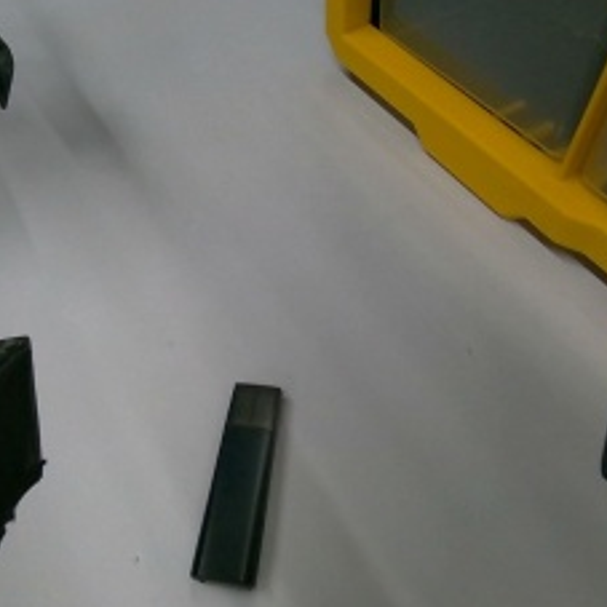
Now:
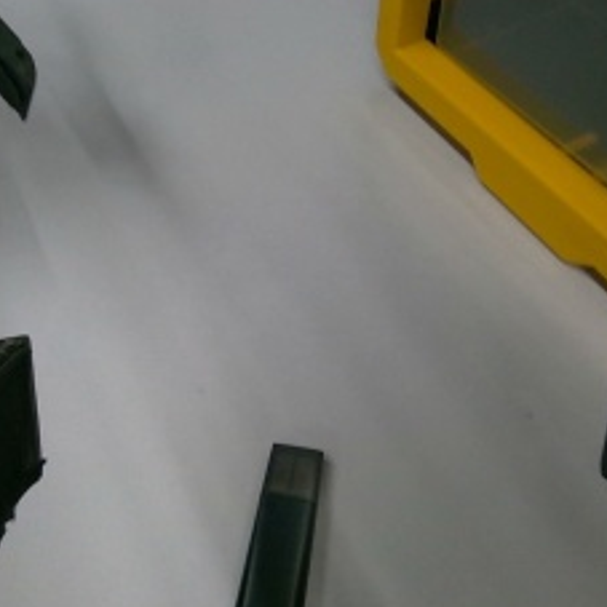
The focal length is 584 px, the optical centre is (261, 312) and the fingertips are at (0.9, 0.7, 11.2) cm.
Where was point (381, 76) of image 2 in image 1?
[333, 61]
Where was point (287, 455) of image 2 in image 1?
[248, 393]
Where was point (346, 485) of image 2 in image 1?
[305, 418]
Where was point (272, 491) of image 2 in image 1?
[234, 424]
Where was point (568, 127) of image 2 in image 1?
[501, 97]
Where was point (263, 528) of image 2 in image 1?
[224, 455]
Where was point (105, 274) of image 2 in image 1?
[85, 250]
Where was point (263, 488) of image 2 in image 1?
[225, 424]
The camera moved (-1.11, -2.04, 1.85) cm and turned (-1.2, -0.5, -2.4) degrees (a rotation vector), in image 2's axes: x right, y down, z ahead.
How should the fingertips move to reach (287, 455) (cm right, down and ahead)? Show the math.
Match in image 1: (248, 393)
Lens distortion: small
Corrected for the turn = (248, 393) rotated by (1.2, 0.5, 2.4) degrees = (250, 380)
Parallax in y = 380 - 455 = -75 px
Pixels from centre = 380 - 312 = 68 px
Depth = (focal length * move down - pixels from centre * move ahead) / parallax = (584 * (-2.04) - 68 * 1.85) / (-75) = (-1191.36 - 125.8) / (-75) = -1317.16 / (-75) = 17.6 cm
Right of the camera = (x - centre x) * depth / focal length = (287 - 261) * 17.6 / 584 = 0.8 cm
Down from the camera = (y - centre y) * depth / focal length = (455 - 312) * 17.6 / 584 = 4.3 cm
Offset = (right, down, depth) - fingertips = (0.8, 4.3, 17.6) - (0.9, 0.7, 11.2) = (-0.1, 3.6, 6.4) cm
Would the fingertips close on that exact spot? no
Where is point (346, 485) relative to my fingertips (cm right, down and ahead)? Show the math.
Match in image 1: (305, 418)
Lens distortion: small
Corrected for the turn = (305, 418) rotated by (1.2, 0.5, 2.4) degrees = (306, 407)
Parallax in y = 407 - 485 = -78 px
Pixels from centre = 407 - 312 = 95 px
Depth = (focal length * move down - pixels from centre * move ahead) / parallax = (584 * (-2.04) - 95 * 1.85) / (-78) = (-1191.36 - 175.75) / (-78) = -1367.11 / (-78) = 17.5 cm
Right of the camera = (x - centre x) * depth / focal length = (346 - 261) * 17.5 / 584 = 2.5 cm
Down from the camera = (y - centre y) * depth / focal length = (485 - 312) * 17.5 / 584 = 5.2 cm
Offset = (right, down, depth) - fingertips = (2.5, 5.2, 17.5) - (0.9, 0.7, 11.2) = (1.6, 4.5, 6.3) cm
Would the fingertips close on that exact spot? no
